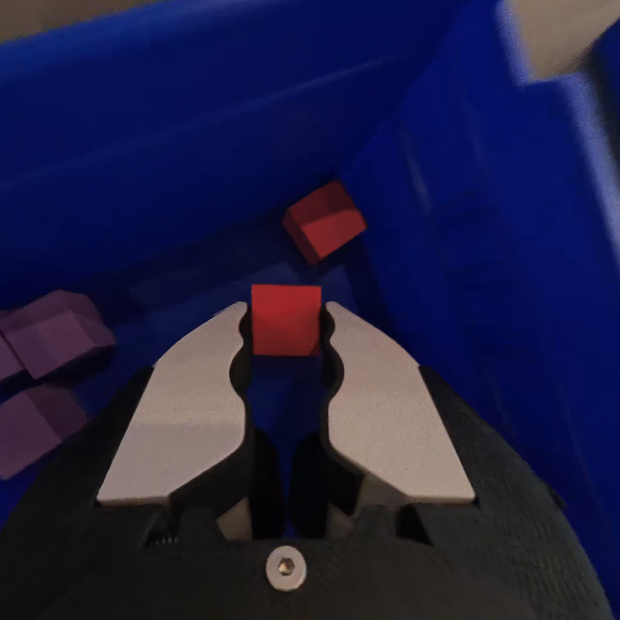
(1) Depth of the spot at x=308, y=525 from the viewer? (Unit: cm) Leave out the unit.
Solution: 15.8
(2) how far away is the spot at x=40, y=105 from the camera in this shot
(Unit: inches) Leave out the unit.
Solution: 2.6
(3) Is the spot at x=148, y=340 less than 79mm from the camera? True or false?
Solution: False
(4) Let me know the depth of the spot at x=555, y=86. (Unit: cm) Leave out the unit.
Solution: 8.3
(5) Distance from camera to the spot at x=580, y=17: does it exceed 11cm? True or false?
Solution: True
